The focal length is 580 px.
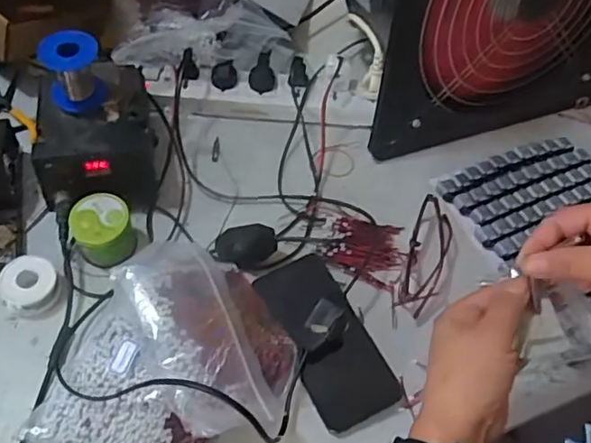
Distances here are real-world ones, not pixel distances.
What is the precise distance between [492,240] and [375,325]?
0.167 m

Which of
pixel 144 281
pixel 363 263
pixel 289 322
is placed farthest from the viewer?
pixel 363 263

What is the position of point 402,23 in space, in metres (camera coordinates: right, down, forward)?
(0.106, -0.197, 0.587)

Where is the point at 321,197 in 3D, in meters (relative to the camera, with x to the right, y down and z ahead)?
(0.029, -0.027, 0.652)

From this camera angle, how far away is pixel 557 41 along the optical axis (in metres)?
0.681

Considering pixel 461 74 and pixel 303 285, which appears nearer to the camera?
pixel 303 285

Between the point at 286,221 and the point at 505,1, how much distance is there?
0.329m

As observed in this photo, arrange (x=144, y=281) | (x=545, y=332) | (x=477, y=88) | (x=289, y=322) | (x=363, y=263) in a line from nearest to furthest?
(x=545, y=332), (x=144, y=281), (x=289, y=322), (x=363, y=263), (x=477, y=88)

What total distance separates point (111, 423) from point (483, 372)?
0.954 feet

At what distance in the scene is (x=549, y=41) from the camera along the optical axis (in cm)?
67.6

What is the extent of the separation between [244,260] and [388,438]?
216 mm

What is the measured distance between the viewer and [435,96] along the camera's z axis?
655mm

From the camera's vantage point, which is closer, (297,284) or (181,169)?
(297,284)

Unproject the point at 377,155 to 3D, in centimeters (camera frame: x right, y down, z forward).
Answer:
(9.7, -7.8, 70.0)

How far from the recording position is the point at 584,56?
0.724m

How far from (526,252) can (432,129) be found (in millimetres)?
309

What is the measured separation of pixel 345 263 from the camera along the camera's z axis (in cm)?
61.0

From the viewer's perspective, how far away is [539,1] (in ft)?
2.051

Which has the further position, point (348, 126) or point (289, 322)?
point (348, 126)

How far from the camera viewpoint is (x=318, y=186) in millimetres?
661

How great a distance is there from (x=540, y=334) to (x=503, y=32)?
0.368 m

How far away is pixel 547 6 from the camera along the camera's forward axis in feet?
2.085

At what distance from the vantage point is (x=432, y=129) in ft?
2.270
